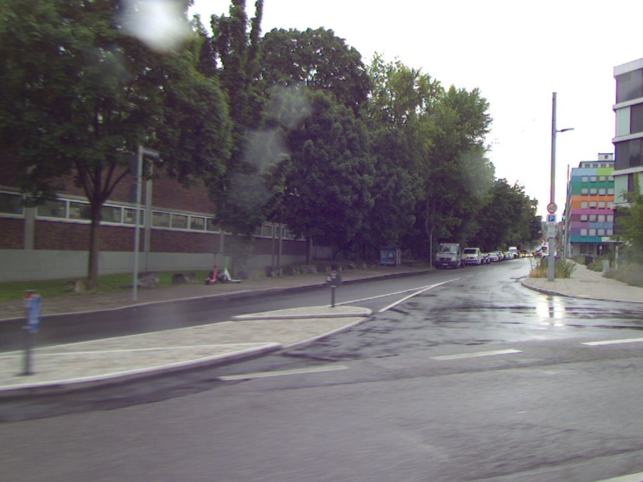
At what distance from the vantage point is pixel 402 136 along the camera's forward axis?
1776 inches

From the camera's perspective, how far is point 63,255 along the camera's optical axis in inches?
994

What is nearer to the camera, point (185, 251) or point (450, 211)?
point (185, 251)

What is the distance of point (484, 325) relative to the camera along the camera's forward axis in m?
11.4

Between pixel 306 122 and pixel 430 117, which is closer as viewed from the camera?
pixel 306 122

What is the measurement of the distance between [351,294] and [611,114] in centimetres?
6002

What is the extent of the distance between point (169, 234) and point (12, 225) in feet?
32.0

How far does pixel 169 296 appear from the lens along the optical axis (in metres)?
17.9

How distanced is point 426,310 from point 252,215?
14.5 meters

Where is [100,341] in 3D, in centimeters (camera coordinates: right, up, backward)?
(-342, -151, -961)

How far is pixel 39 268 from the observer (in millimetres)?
24149

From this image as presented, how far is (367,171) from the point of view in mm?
43961

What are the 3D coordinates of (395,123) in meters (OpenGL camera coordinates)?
(6.24, 9.45, -50.73)

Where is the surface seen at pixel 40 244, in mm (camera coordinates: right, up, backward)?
(-10939, -129, -24173)

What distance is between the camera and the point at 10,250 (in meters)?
22.9

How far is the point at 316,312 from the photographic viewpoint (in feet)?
45.5

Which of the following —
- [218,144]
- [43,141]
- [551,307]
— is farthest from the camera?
[551,307]

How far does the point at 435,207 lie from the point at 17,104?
51456 millimetres

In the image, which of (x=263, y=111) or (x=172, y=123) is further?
(x=263, y=111)

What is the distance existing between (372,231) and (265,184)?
1673 cm

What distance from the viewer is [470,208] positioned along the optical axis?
244 ft

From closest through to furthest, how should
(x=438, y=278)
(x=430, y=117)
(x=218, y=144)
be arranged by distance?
(x=218, y=144), (x=438, y=278), (x=430, y=117)

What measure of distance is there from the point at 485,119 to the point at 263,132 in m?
39.0
